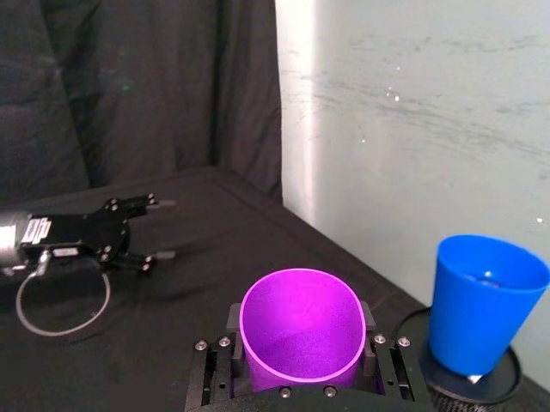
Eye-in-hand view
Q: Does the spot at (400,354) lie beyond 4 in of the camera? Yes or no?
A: yes
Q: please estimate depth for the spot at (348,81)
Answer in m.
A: roughly 0.826 m
